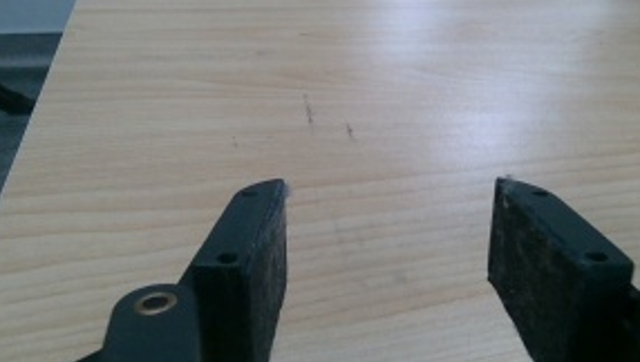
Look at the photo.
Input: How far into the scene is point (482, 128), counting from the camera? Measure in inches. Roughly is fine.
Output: Depth: 11 inches.
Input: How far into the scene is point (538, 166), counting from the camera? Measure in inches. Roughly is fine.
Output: Depth: 10 inches.
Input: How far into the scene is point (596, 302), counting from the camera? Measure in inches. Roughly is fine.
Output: Depth: 3 inches.
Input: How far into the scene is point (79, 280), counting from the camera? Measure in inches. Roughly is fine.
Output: Depth: 8 inches.
